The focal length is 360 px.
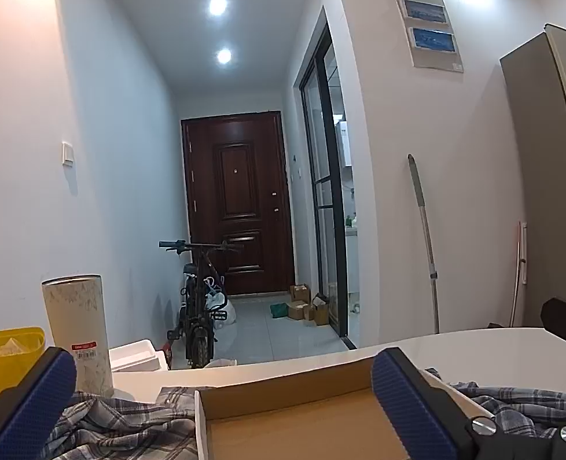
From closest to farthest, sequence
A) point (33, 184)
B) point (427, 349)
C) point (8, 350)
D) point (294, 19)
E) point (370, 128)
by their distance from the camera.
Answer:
point (8, 350)
point (427, 349)
point (33, 184)
point (370, 128)
point (294, 19)

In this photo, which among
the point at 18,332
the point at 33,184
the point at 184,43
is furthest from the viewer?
the point at 184,43

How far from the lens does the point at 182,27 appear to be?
2374mm

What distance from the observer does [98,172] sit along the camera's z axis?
1.526 m

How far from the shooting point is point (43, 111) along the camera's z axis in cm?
99.6

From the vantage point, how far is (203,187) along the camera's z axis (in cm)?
419.0

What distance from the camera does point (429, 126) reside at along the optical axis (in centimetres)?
159.6

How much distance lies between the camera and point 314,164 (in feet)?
10.544

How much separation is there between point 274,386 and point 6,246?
87.3cm

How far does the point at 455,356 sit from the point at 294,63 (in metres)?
3.145

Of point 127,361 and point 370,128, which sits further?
point 370,128

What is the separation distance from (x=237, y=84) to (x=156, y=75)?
1154 mm

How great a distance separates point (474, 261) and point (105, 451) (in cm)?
179.0

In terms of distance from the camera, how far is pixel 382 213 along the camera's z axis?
1574mm

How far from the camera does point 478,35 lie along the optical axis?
1.627 m

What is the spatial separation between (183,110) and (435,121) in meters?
3.303

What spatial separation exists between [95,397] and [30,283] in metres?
0.794

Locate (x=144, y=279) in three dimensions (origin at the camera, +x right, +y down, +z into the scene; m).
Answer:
(-0.894, 0.322, 2.167)

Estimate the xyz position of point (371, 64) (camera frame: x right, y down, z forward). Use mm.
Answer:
(451, -795, 1560)

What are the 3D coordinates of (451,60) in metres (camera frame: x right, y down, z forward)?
(0.933, -0.899, 1.602)

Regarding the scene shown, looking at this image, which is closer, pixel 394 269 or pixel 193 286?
pixel 394 269

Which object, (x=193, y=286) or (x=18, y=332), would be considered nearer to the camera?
(x=18, y=332)

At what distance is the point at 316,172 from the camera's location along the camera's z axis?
312.9 centimetres
